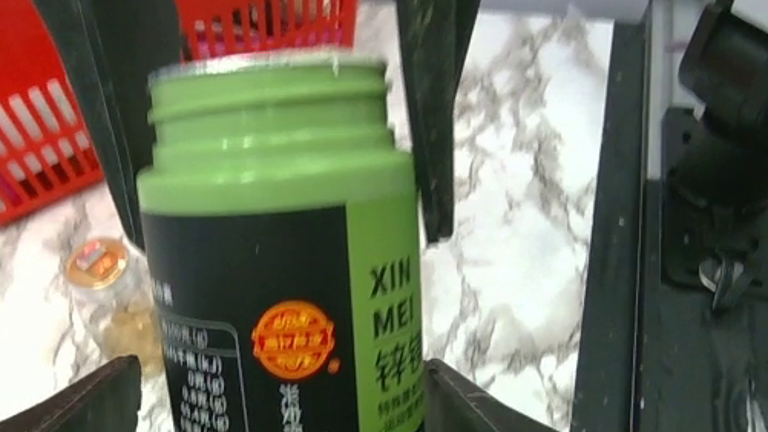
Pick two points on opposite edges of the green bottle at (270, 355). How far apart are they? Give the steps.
Actual size ≈ 4.5 cm
Endpoints: (165, 370), (420, 336)
Size in pixels = √((420 - 165)² + (370 - 336)²) = 257 px
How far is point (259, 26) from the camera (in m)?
0.505
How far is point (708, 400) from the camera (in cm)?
35.6
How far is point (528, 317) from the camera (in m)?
0.404
